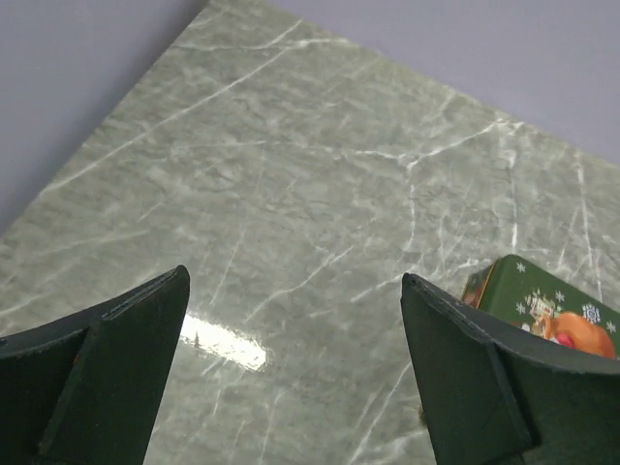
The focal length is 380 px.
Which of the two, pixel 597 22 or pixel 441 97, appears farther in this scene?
pixel 441 97

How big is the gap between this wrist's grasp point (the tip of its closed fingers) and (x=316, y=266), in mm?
225

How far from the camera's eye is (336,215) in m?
0.401

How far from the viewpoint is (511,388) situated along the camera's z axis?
6.9 centimetres

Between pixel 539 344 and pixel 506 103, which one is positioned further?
pixel 506 103

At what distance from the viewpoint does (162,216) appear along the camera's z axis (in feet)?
1.195

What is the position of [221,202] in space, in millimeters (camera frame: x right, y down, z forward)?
(-88, -32, 382)

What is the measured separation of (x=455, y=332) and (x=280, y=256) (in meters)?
0.284

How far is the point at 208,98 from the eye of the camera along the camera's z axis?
1.410 ft

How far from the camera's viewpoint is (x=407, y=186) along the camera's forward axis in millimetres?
433

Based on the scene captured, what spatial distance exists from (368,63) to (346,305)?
1.080ft

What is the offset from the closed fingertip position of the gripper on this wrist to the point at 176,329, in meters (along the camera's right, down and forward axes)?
(-0.042, 0.017, -0.012)

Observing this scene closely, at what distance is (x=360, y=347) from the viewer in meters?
0.350

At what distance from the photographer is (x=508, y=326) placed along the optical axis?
0.304 feet

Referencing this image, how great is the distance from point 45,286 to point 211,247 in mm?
143

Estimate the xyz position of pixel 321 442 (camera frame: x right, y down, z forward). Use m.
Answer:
(0.010, 0.172, 0.313)

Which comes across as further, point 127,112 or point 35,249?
point 127,112

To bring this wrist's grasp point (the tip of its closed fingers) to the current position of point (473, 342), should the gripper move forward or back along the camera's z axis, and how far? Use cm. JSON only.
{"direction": "back", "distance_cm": 6.4}

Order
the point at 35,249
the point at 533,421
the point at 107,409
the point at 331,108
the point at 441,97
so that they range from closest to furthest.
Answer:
the point at 533,421, the point at 107,409, the point at 35,249, the point at 331,108, the point at 441,97

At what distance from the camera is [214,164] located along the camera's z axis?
39.7 cm

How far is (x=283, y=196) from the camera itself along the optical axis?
39.8 centimetres

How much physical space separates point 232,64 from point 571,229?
0.457 meters

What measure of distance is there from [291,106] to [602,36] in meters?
0.344

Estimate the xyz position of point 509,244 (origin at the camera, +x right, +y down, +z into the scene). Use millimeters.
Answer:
(228, 11, 428)

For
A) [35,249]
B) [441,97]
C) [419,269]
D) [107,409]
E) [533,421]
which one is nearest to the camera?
[533,421]

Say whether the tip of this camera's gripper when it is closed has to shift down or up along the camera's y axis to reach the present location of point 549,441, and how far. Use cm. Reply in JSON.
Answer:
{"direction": "down", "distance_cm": 1.6}

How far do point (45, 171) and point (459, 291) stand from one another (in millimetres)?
429
